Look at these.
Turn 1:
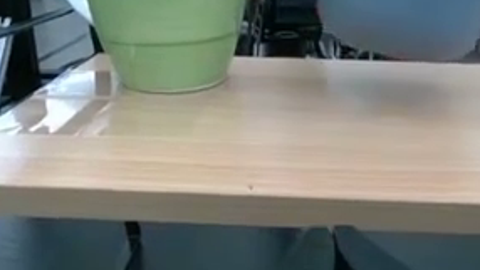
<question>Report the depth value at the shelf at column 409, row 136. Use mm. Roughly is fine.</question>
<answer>231 mm</answer>
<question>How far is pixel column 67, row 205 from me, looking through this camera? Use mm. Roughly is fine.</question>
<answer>194 mm</answer>
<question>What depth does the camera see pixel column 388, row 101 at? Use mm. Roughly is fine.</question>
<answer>276 mm</answer>
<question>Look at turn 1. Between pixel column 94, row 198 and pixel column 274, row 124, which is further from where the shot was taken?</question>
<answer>pixel column 274, row 124</answer>
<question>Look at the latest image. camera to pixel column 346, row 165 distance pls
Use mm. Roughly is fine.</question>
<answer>205 mm</answer>
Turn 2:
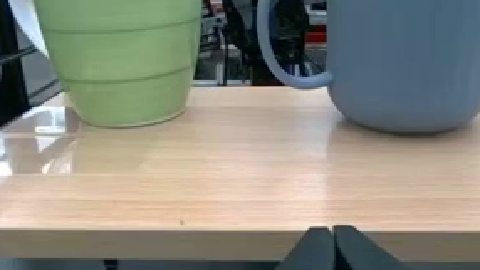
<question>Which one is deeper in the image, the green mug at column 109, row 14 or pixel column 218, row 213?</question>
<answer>the green mug at column 109, row 14</answer>
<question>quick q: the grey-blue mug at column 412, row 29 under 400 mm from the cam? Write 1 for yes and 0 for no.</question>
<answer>1</answer>
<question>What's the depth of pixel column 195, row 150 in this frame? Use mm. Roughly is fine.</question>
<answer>261 mm</answer>
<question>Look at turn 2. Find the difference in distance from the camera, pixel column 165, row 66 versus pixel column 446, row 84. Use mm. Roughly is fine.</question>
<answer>44 mm</answer>
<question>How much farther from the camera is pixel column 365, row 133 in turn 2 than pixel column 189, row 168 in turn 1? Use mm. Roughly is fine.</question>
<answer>70 mm</answer>
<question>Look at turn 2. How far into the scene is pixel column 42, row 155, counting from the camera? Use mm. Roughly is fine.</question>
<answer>264 mm</answer>
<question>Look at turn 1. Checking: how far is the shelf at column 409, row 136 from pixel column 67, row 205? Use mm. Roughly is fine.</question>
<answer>140 mm</answer>
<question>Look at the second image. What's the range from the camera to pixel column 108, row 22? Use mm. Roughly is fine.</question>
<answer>267 mm</answer>
